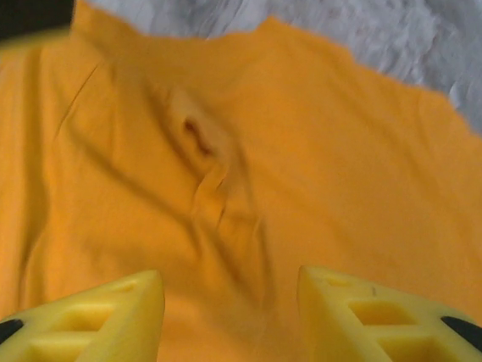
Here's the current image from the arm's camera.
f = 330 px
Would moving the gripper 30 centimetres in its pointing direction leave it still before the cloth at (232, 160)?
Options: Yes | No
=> No
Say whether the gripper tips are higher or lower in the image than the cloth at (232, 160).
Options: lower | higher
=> lower
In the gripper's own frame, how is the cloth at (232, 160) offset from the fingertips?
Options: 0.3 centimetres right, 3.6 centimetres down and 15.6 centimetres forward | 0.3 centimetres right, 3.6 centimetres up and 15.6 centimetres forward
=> 0.3 centimetres right, 3.6 centimetres down and 15.6 centimetres forward
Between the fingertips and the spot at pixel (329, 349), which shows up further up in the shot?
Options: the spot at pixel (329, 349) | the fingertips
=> the fingertips
